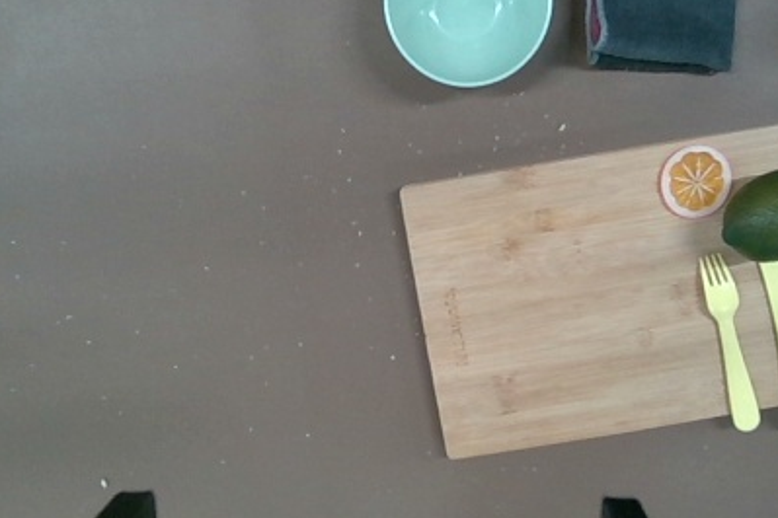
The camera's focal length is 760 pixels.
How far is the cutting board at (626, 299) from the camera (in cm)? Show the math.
Actual span ≈ 23.8 cm
Opposite edges: (602, 152), (647, 427)
Span in the image = √((647 - 602)² + (427 - 152)²) = 279 px
Distance from the camera = focal length · actual span / span in the image = 760 · 23.8 / 279 = 64.8 cm
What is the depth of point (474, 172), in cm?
61.2
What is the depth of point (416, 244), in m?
0.610
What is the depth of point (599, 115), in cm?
60.4
